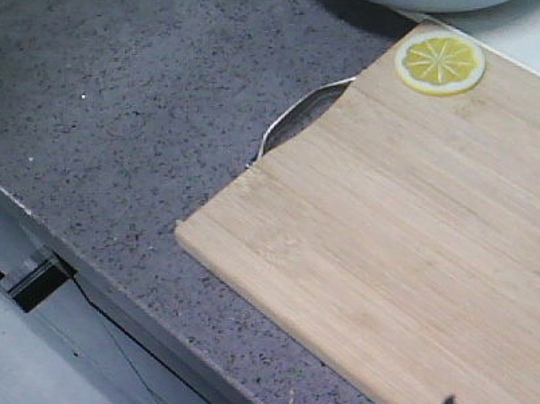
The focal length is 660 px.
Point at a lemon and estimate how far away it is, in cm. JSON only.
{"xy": [441, 63], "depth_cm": 43.2}
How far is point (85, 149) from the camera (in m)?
0.428
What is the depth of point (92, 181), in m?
0.414
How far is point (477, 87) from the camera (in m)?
0.425
